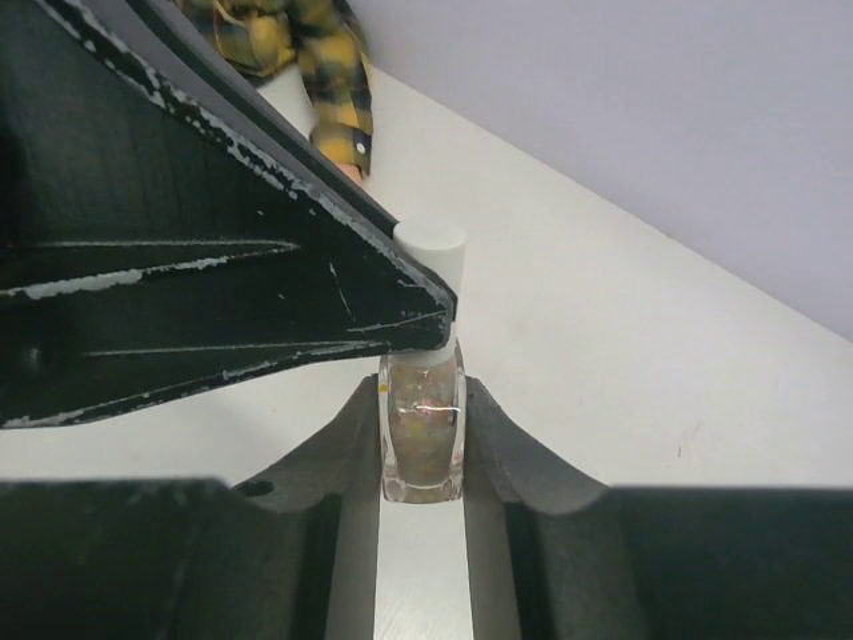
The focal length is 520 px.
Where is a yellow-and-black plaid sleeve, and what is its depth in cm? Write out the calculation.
Pixel: (329, 46)
Endpoints: (307, 91), (367, 80)
Apparent span = √((367 − 307)² + (91 − 80)²) = 61 px
Real span ≈ 8.1 cm
Distance from the camera = focal length × real span ÷ apparent span = 520 × 8.1 ÷ 61 = 69.0 cm
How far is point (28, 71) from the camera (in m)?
0.069
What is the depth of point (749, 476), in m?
0.555
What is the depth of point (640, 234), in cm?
70.4
